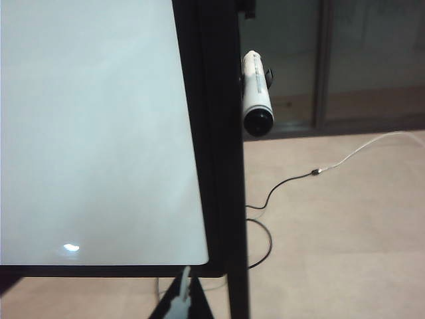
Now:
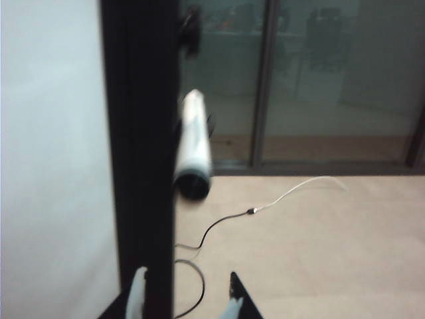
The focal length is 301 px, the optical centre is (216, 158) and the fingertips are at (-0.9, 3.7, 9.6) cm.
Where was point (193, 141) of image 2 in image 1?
[255, 88]
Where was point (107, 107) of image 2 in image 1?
[183, 70]
